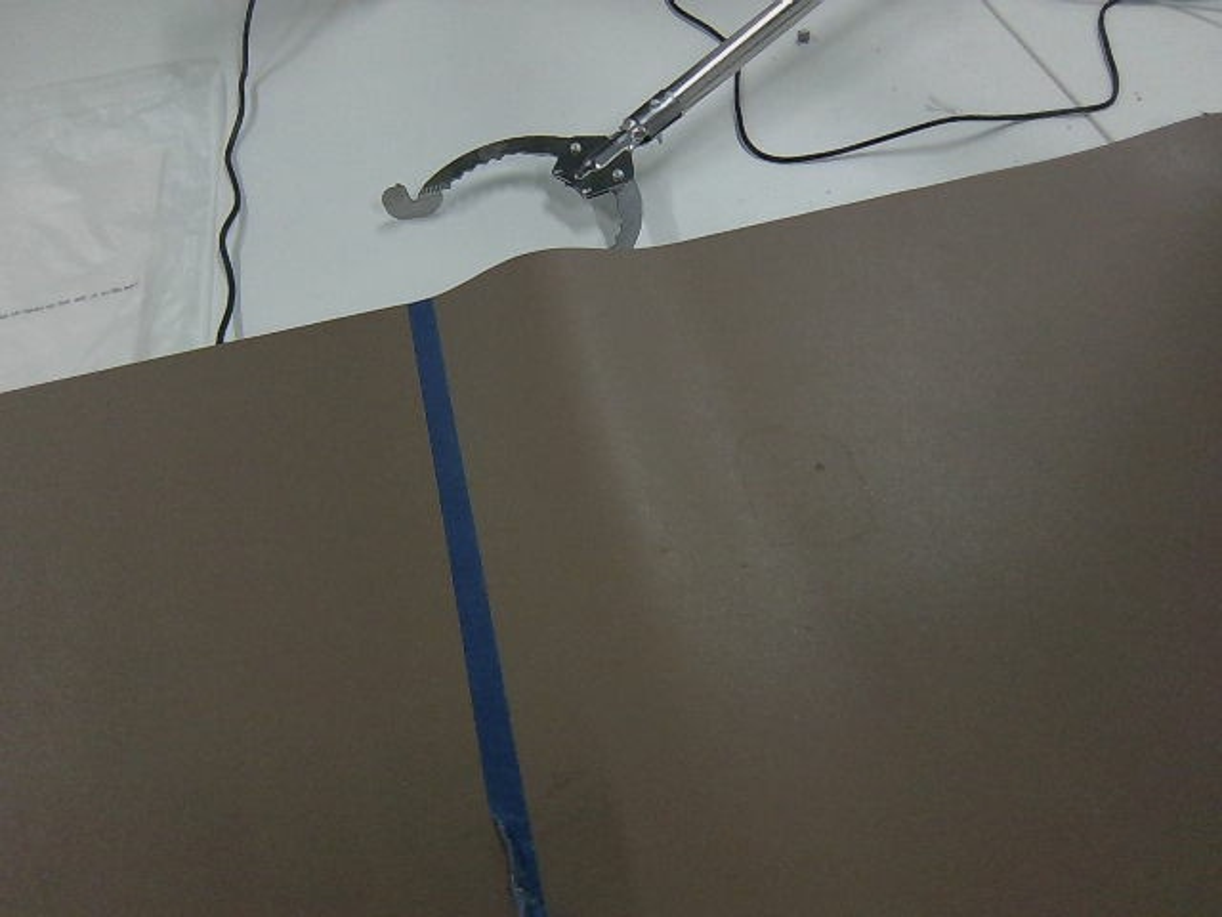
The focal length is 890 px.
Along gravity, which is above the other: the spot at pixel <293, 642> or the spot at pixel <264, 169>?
The one that's higher is the spot at pixel <293, 642>.

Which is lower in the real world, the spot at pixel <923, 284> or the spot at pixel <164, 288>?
Of the spot at pixel <923, 284> and the spot at pixel <164, 288>, the spot at pixel <164, 288> is lower.

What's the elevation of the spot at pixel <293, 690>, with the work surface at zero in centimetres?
The spot at pixel <293, 690> is 11.7 centimetres above the work surface.

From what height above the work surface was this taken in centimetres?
The lens's height over the work surface is 37.5 centimetres.

